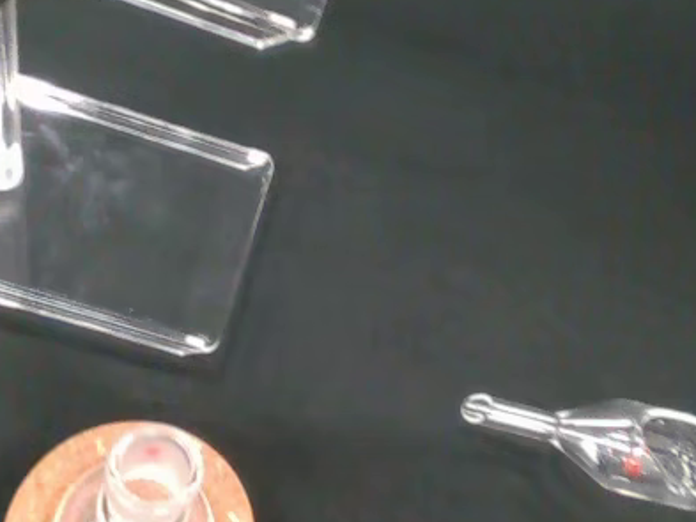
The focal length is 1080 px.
(1) Distance of the spot at pixel column 248, row 92 from the lens? A rough figure will do.
Solution: The depth is 19 inches.
(2) Distance of the spot at pixel column 636, row 273 from the lens? A rough figure will do.
Solution: The depth is 19 inches.
(3) Distance of the spot at pixel column 360, row 227 from the lens? A rough figure will do.
Solution: The depth is 18 inches.
(4) Distance of the spot at pixel column 429, row 292 from the lens? A rough figure will do.
Solution: The depth is 18 inches.
(5) Distance of the spot at pixel column 371, row 370 from the lens? A rough figure will do.
Solution: The depth is 17 inches.
(6) Distance of the spot at pixel column 459, row 416 from the lens? A rough figure will do.
Solution: The depth is 17 inches.
